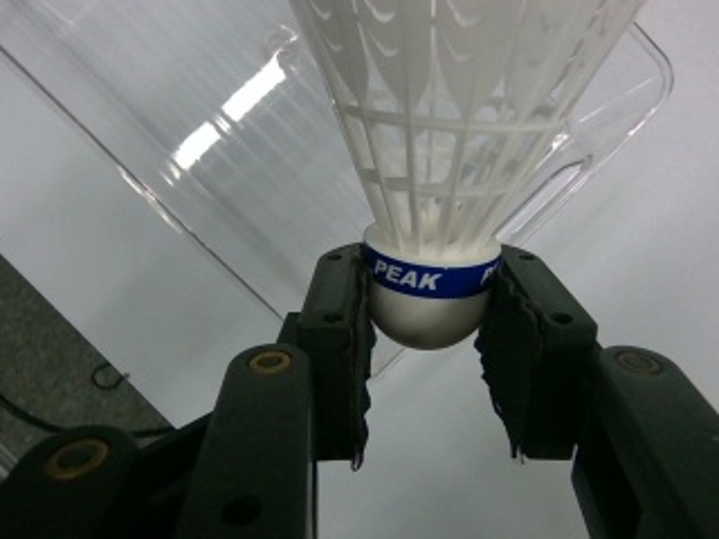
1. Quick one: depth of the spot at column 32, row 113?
Looks like 235 mm.
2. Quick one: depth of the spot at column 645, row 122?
Looks like 234 mm.
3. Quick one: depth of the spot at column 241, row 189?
Looks like 237 mm.
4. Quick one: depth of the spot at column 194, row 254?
Looks like 240 mm.
